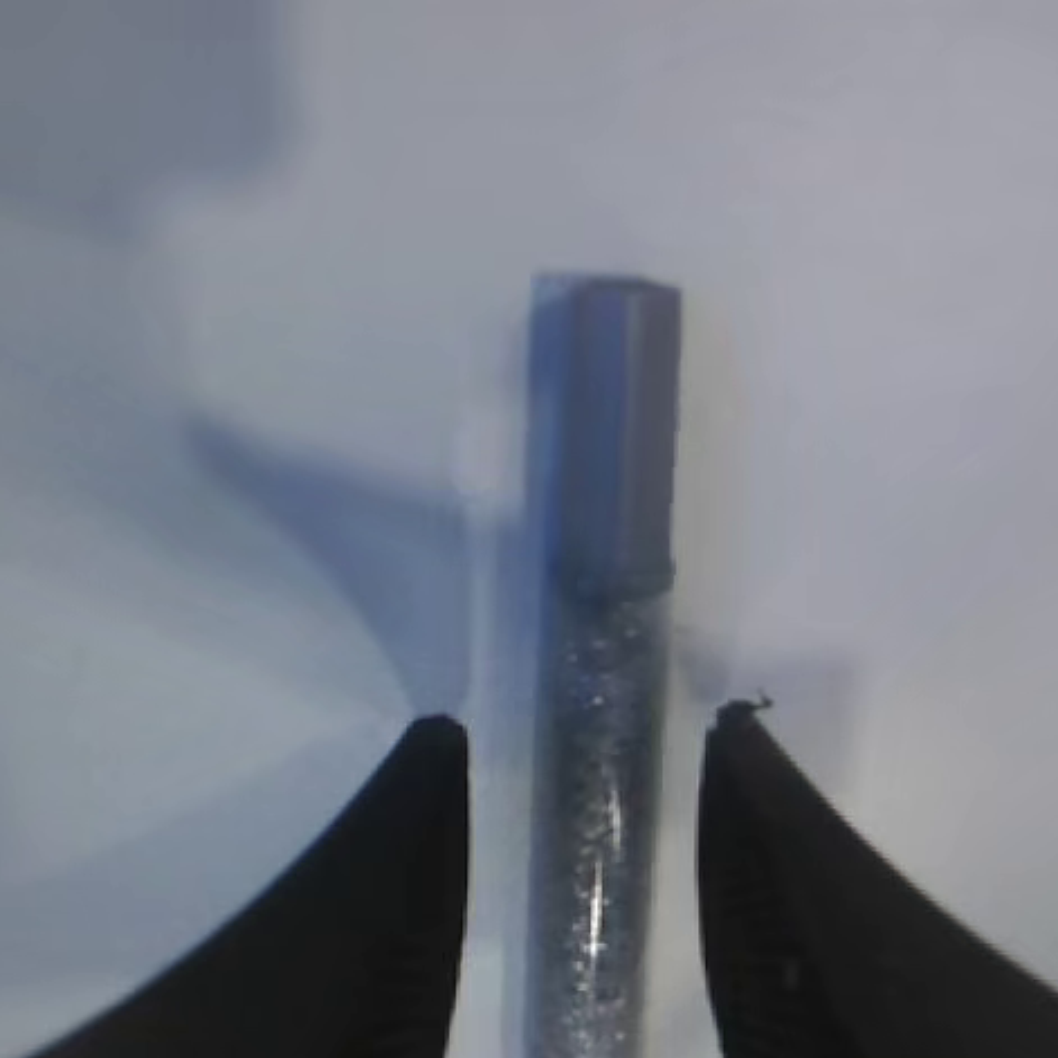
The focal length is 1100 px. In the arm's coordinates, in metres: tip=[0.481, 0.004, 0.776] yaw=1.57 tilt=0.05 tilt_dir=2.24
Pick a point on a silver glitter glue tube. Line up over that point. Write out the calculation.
Silver glitter glue tube: pixel (607, 564)
Going straight down, the gripper lands at: (585, 765)
Error right in the picture ≈ 0.002 m
Error up in the picture ≈ 0.025 m
Picture right, in the arm's axes = (cos(yaw), sin(yaw)) = (cos(1.57), sin(1.57)) = (0.001, 1.000)
Picture up, in the arm's axes = (-sin(yaw), cos(yaw)) = (-1.000, 0.001)
Move = error right * picture right + error up * picture up = 0.002 * (0.001, 1.000) + 0.025 * (-1.000, 0.001) = (-0.025, 0.002) m
New position = tip + move = (0.481, 0.004) + (-0.025, 0.002) = (0.456, 0.006) m
Length of the move = sqrt((-0.025)^2 + 0.002^2) = 0.025 m
Lined up before the move (within 0.02 m)? 0.025 >= 0.02, so no
